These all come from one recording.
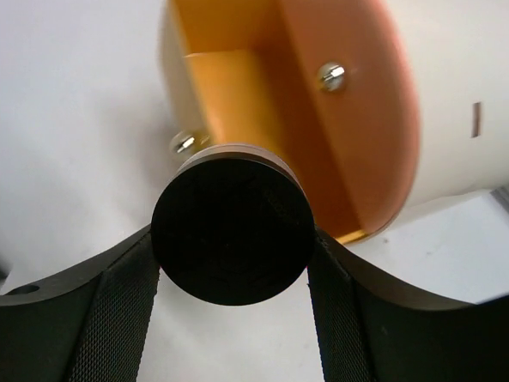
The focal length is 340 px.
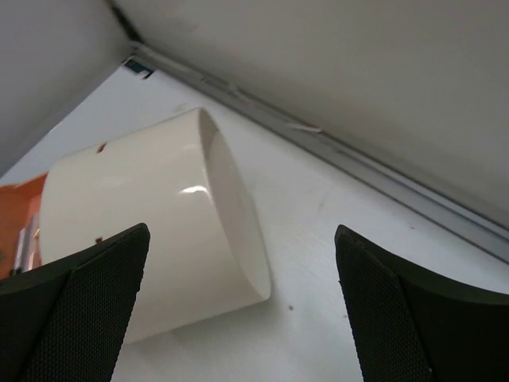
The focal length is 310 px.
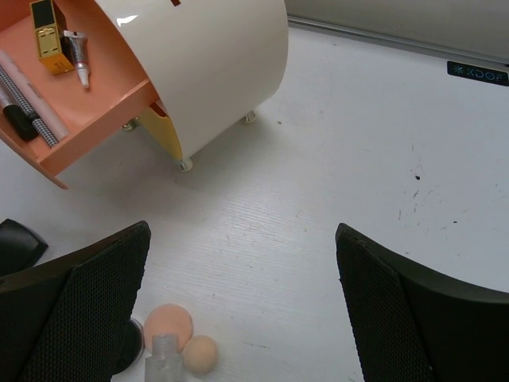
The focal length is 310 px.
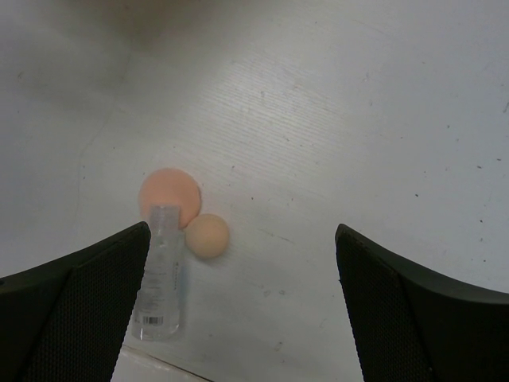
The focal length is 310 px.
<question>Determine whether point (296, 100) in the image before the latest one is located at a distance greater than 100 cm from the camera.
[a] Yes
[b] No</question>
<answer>[b] No</answer>
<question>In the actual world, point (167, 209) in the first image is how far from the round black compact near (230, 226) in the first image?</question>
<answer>2.5 cm</answer>
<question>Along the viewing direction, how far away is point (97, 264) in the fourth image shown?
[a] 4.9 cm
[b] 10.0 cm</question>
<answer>[b] 10.0 cm</answer>
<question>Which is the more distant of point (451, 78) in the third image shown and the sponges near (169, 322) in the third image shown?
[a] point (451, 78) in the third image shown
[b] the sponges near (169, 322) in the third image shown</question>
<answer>[a] point (451, 78) in the third image shown</answer>
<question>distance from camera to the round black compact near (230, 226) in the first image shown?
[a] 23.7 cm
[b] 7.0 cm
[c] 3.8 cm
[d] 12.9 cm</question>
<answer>[d] 12.9 cm</answer>
